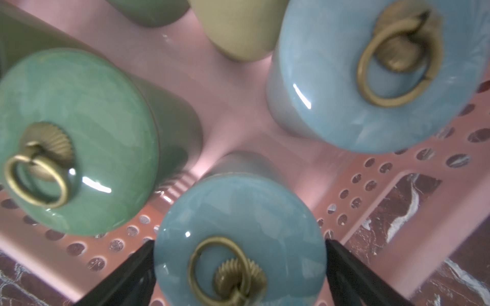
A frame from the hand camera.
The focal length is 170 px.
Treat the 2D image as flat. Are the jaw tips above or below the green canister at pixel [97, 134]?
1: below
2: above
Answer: 1: below
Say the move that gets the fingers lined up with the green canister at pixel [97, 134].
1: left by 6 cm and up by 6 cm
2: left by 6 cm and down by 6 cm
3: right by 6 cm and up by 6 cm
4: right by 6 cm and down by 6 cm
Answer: 1: left by 6 cm and up by 6 cm
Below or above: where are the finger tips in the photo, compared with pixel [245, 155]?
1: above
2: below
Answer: 2: below
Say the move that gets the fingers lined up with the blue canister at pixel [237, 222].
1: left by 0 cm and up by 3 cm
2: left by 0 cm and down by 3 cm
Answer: 1: left by 0 cm and up by 3 cm
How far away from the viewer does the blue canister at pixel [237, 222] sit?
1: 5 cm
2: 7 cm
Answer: 2: 7 cm
